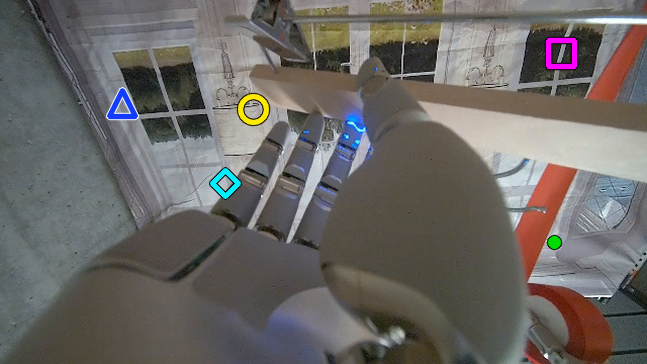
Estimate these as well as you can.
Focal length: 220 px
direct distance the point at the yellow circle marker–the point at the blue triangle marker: 30 centimetres.
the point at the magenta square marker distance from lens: 49 centimetres.
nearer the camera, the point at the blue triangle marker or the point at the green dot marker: The point at the blue triangle marker.
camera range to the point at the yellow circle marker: 53 centimetres.
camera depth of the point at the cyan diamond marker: 61 centimetres.
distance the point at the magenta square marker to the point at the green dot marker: 49 centimetres.
